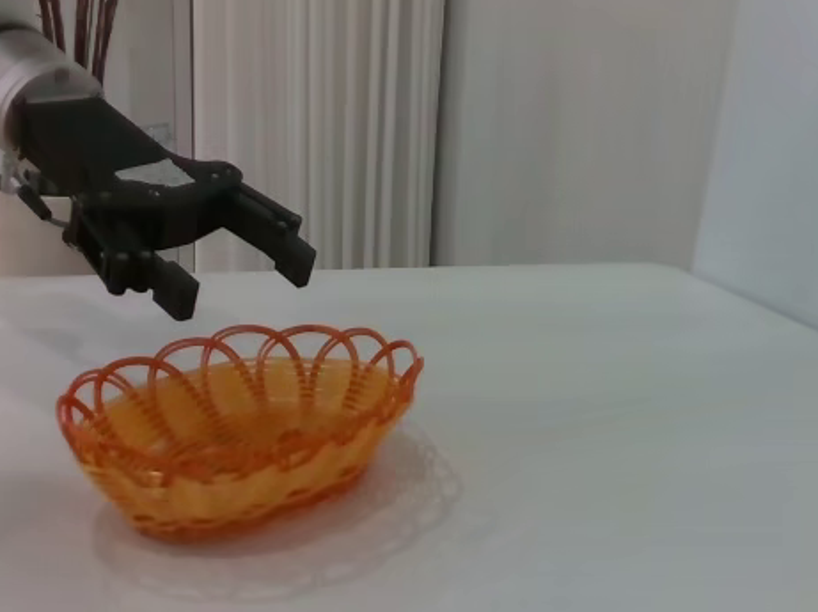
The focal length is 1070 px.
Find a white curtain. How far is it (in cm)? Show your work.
Pixel: (318, 94)
Opposite edges: (196, 102), (437, 102)
Apparent size = 437 − 196 = 241 px
Physical size ≈ 39.0 cm
Distance = focal length × physical size / apparent size = 1070 × 39.0 / 241 = 173.2 cm
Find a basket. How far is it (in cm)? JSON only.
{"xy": [238, 423], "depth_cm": 50.7}
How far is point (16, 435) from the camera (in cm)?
50.5
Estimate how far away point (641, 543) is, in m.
0.436
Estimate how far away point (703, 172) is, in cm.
88.6
